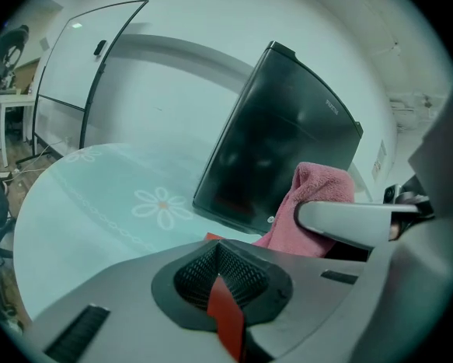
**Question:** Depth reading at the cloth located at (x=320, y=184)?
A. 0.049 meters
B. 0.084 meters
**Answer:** B

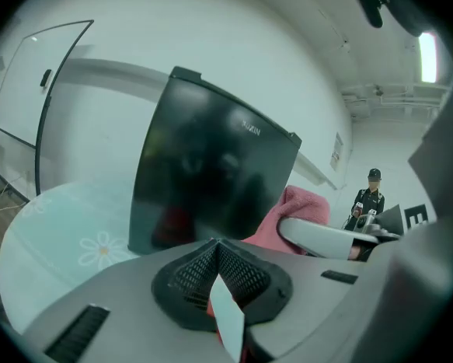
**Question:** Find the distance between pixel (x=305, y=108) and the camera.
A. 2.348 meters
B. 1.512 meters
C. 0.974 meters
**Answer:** C

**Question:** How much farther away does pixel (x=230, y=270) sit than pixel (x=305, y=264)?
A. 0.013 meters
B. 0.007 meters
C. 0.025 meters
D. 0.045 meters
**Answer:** C

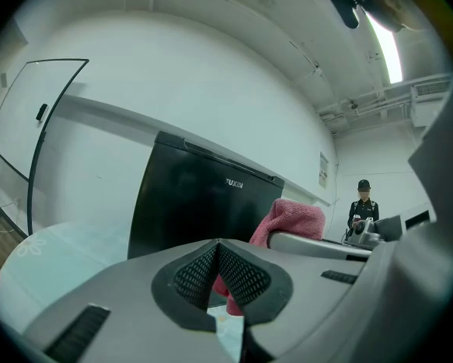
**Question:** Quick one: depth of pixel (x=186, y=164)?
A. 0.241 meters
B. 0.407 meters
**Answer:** A

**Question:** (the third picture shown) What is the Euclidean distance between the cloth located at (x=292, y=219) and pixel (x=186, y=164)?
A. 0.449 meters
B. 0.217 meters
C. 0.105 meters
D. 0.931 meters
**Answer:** B

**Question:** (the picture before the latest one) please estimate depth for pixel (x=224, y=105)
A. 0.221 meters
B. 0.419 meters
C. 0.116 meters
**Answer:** A

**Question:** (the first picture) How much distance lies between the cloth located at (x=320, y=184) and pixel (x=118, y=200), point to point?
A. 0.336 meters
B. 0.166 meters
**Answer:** A

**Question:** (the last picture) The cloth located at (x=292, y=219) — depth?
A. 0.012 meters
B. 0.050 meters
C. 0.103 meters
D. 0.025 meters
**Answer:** C

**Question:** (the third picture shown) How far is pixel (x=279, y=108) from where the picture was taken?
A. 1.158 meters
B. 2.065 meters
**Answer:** A

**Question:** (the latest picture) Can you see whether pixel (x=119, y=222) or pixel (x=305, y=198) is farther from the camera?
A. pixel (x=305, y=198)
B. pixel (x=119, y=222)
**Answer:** A

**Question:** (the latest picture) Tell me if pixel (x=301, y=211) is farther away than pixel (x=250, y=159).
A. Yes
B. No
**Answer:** B

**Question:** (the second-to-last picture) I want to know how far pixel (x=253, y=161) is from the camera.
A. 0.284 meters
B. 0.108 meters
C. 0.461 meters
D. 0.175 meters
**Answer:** A

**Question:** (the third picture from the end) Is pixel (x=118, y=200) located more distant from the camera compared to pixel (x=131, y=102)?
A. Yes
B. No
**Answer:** B

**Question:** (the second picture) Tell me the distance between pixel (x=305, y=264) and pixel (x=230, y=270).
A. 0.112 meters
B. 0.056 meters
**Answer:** B

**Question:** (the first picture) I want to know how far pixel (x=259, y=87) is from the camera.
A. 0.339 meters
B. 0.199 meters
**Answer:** B

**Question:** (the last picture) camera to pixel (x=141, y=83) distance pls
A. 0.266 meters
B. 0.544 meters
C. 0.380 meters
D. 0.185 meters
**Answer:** B

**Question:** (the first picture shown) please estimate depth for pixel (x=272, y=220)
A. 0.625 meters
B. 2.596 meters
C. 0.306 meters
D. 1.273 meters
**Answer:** C

